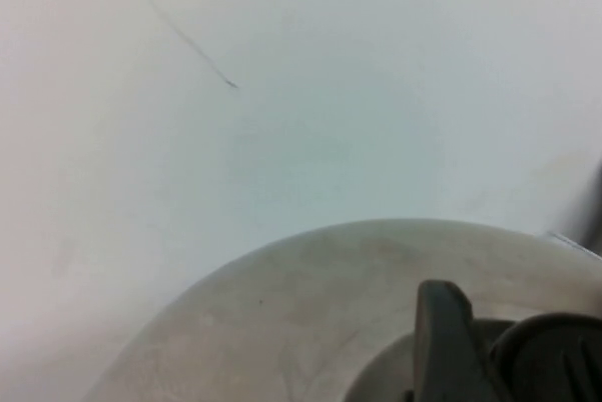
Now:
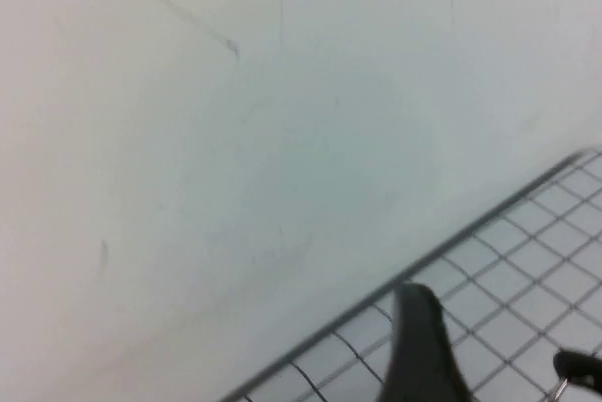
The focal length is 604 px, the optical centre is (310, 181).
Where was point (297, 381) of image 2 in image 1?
out of view
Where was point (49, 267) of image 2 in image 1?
out of view
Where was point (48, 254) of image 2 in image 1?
out of view
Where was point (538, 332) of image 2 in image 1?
hidden
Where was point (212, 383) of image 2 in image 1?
out of view
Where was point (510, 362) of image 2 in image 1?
out of view
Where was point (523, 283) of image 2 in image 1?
hidden
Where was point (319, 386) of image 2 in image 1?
out of view
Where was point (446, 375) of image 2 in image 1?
on the gripper
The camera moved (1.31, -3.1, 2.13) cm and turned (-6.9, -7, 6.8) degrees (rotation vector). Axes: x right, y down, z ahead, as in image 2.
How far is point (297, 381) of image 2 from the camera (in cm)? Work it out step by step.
Same point in image 1: out of view, so can't triangulate
Depth: about 53.9 cm
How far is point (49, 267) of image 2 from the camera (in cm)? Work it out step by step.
Same point in image 1: out of view, so can't triangulate
Depth: about 34.8 cm
